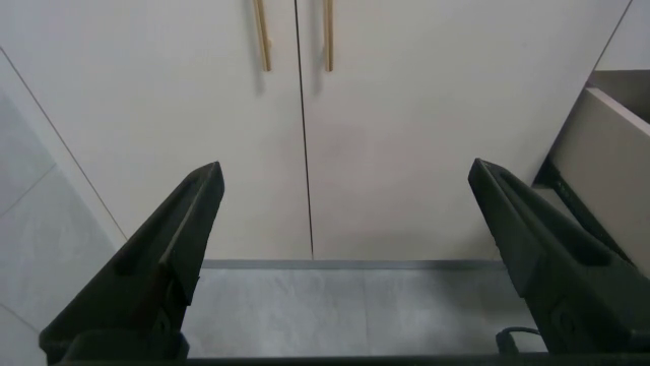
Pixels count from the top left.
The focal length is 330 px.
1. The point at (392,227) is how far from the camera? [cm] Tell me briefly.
The point at (392,227) is at a depth of 66.0 cm.
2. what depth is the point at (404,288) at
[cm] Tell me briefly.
From where the picture was taken, the point at (404,288) is about 80.3 cm away.
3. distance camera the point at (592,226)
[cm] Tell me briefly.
Measured from the camera, the point at (592,226) is 47.5 cm away.
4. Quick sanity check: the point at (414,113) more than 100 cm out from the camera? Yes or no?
No
